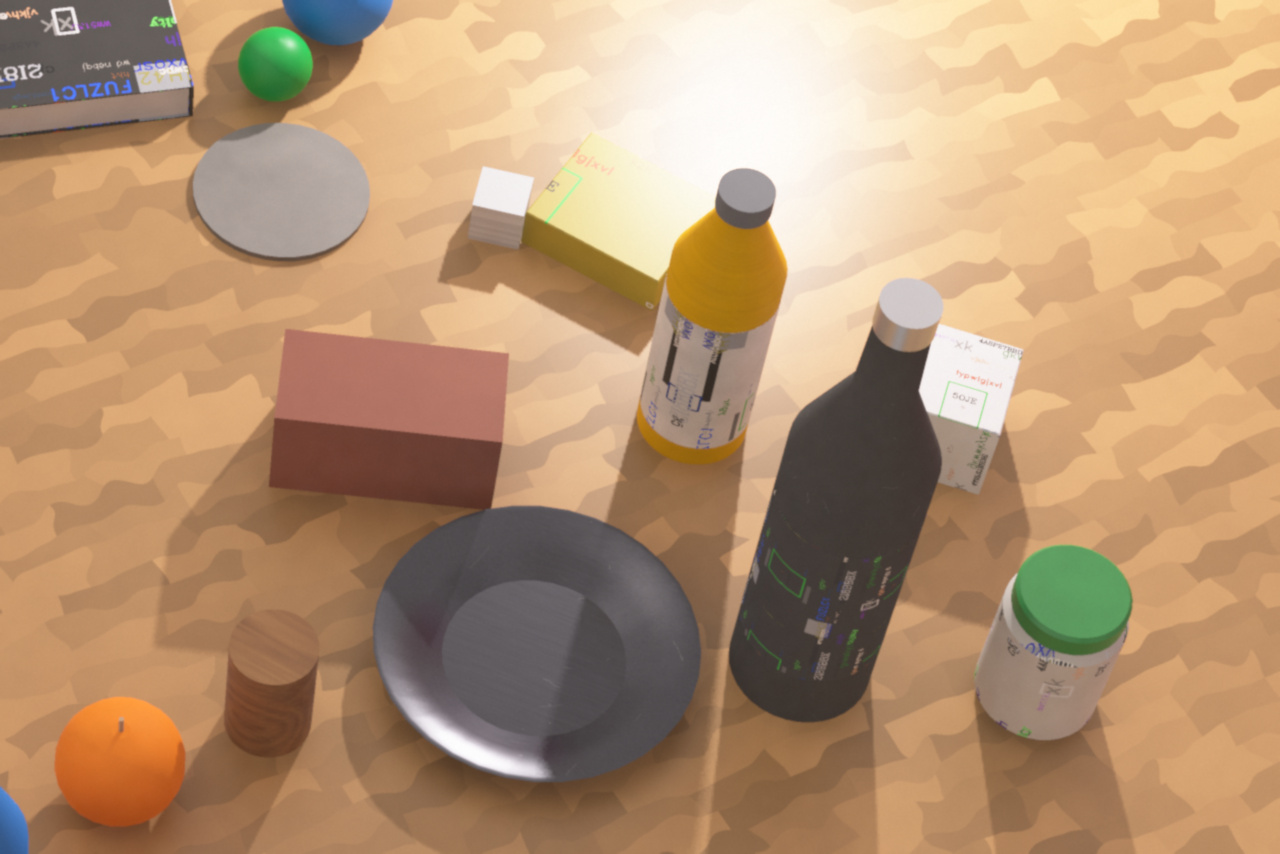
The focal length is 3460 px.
Operator: Depth to the bottle near (842, 523), please. [meters] Round it.
Robot: 1.7
Operator: how far away is the cylinder near (271, 682) from the camera in this shot
[meters] Round it.
Robot: 1.7
Operator: So how far is point (391, 681) from the jar near (1054, 642) (meters)? Round it.
Robot: 0.3
Operator: What's the straight distance from the block near (388, 419) over to the bottle near (842, 523) (meters)? Round it.
Robot: 0.3
Operator: For this image, is point (118, 34) less than 1 meter away from the camera? (Y/N)
Robot: N
Operator: Please report the distance between the lens and the jar near (1054, 642). [meters] Round it.
Robot: 1.7
